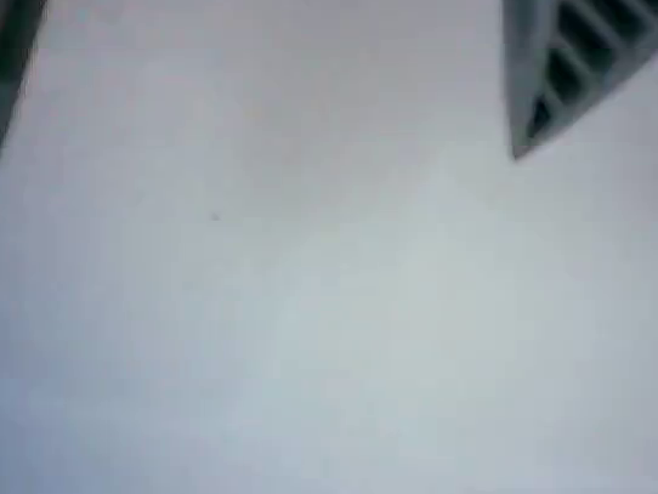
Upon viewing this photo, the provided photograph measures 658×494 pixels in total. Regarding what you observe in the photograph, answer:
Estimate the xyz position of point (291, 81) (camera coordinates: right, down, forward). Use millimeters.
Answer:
(-14, -63, 210)

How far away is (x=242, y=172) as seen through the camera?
0.214 meters

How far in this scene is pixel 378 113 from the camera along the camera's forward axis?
21.3cm

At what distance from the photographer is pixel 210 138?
212mm

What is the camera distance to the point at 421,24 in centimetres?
20.9

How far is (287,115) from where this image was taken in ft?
0.695

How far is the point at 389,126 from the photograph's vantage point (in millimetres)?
214

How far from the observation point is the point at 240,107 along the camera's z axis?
21.1 cm

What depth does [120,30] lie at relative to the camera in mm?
207

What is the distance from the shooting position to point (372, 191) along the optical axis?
216mm

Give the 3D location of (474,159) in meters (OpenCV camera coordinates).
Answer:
(0.056, -0.034, 0.216)

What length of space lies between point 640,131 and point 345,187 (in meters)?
0.114

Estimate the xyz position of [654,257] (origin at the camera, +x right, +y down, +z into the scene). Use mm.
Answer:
(127, 4, 221)

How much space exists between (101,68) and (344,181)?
10.1cm
